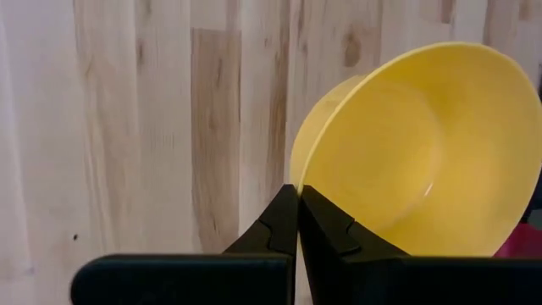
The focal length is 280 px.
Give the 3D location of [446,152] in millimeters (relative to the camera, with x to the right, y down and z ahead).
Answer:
(96, -2, 151)

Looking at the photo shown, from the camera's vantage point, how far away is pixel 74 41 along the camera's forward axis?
0.219 m

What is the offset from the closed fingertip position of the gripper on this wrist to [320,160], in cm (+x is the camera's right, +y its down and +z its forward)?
(1.4, -1.6, 2.7)

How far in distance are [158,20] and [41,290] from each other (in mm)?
258

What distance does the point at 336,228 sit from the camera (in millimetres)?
70

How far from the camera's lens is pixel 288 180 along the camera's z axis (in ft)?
0.911

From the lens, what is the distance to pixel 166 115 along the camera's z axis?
24.3cm

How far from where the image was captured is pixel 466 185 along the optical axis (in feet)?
0.480

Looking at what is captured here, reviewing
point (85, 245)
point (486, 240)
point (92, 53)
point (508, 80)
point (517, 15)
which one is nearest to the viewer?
point (508, 80)

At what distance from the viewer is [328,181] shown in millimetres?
141

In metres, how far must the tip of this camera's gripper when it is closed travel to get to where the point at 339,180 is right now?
0.042

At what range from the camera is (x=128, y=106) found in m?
0.235

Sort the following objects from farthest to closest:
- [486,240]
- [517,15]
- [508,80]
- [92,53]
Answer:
[517,15] → [92,53] → [486,240] → [508,80]

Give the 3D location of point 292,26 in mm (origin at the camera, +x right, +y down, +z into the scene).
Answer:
(19, -121, 256)

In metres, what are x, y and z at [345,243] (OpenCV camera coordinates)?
(0.017, 0.020, 0.063)

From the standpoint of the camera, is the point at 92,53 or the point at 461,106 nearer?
the point at 461,106

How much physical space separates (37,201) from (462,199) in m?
0.314

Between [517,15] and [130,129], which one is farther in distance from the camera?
[517,15]

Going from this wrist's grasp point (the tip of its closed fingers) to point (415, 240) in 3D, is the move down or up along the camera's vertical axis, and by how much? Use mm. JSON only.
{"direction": "down", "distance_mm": 27}

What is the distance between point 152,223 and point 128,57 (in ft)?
0.487

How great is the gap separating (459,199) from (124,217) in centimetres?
25.8

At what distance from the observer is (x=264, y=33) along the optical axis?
251 mm

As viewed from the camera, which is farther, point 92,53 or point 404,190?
point 92,53

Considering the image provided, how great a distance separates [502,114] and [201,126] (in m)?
0.213

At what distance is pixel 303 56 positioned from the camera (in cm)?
26.3

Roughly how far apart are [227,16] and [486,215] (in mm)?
238

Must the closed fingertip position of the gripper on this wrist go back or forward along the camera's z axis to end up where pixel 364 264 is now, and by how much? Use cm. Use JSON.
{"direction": "back", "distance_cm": 6.2}
